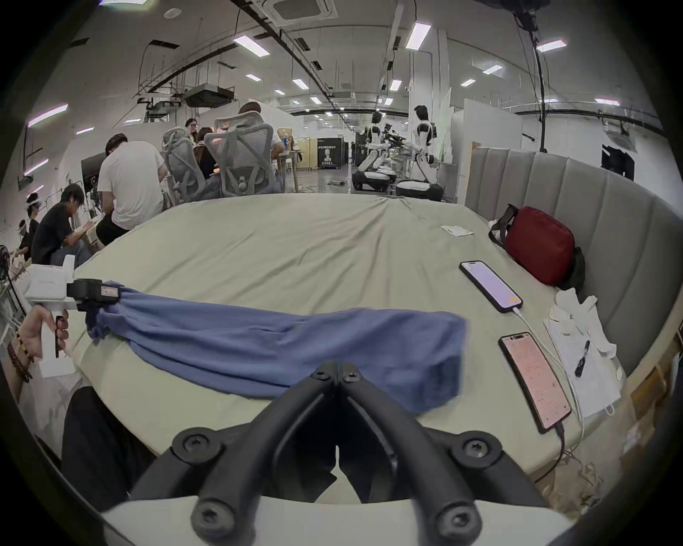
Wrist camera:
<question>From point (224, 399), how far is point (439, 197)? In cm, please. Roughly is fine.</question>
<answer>311</answer>
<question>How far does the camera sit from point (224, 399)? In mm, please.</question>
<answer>170</answer>
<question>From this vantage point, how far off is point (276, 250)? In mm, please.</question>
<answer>462</answer>
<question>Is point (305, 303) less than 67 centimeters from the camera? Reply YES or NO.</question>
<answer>YES</answer>
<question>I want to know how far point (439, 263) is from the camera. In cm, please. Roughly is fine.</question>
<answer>42</answer>
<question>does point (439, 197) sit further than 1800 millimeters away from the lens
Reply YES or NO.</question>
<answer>YES</answer>
